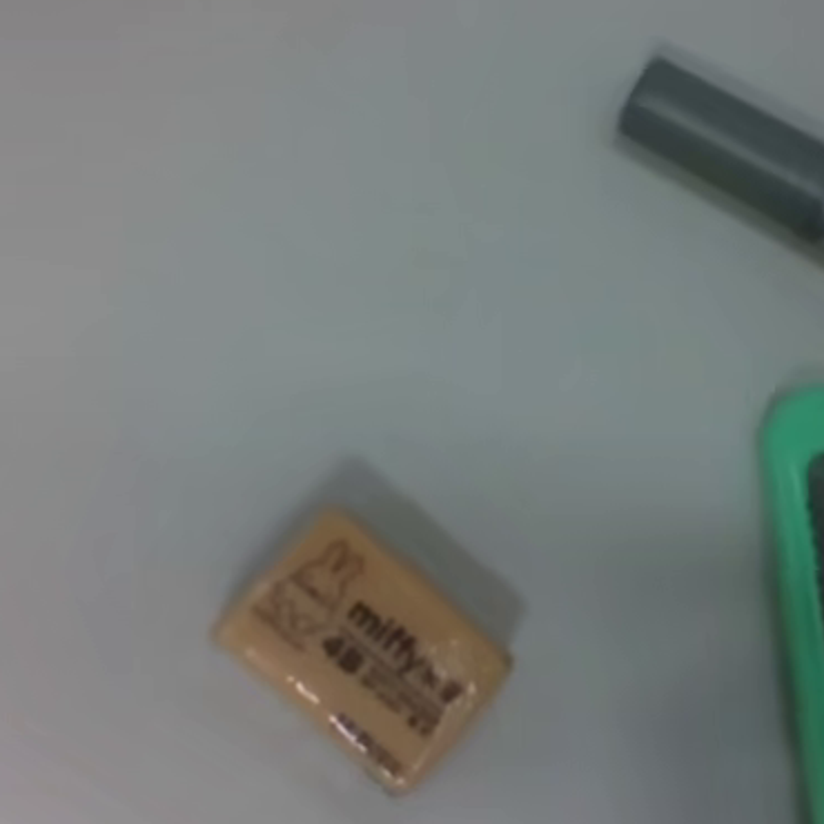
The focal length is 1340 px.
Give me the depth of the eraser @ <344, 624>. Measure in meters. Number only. 0.166
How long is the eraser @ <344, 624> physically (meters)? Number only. 0.031
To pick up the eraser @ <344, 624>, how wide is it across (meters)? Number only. 0.021
